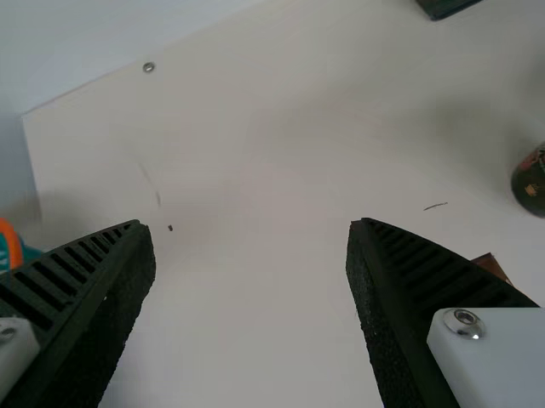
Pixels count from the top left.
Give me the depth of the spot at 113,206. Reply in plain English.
The camera is 13.8 inches from the spot at 113,206.

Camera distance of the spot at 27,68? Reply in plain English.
Maybe 14.2 inches.

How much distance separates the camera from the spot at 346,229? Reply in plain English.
Maybe 12.3 inches.

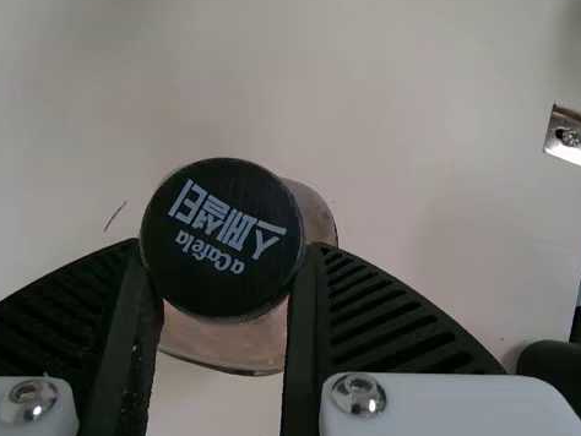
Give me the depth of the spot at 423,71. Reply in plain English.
The camera is 13.2 inches from the spot at 423,71.

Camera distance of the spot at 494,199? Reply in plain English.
Maybe 12.3 inches.

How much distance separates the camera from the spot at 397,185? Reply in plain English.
Maybe 12.2 inches.

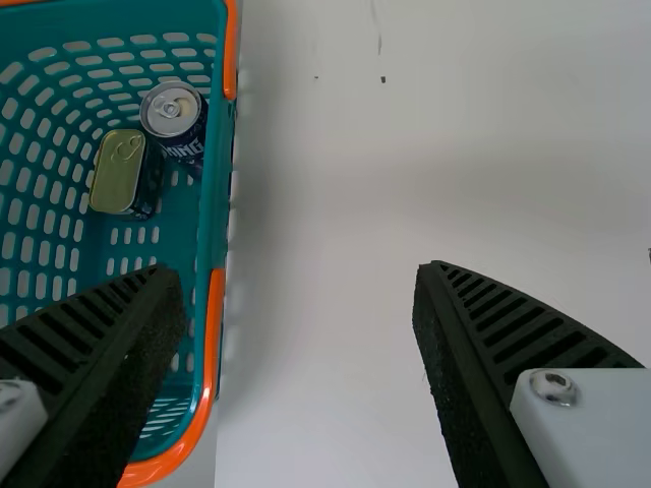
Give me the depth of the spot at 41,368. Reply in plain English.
The camera is 2.9 inches from the spot at 41,368.

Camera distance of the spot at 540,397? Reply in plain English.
Maybe 2.6 inches.

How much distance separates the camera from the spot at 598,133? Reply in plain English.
Maybe 12.2 inches.

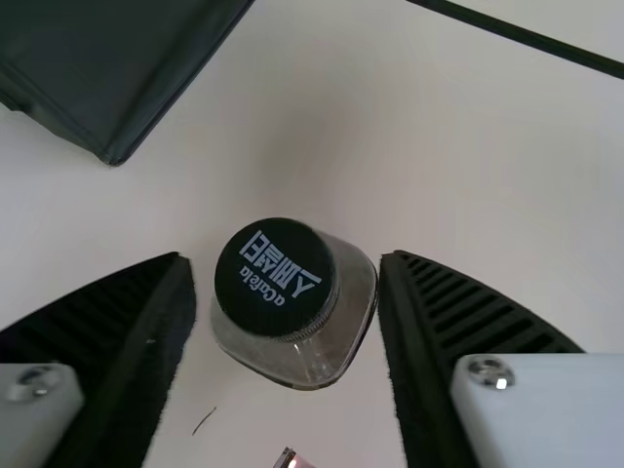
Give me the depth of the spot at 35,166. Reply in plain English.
The camera is 12.7 inches from the spot at 35,166.

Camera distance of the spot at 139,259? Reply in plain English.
Maybe 11.5 inches.

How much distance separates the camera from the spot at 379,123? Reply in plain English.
Maybe 12.4 inches.

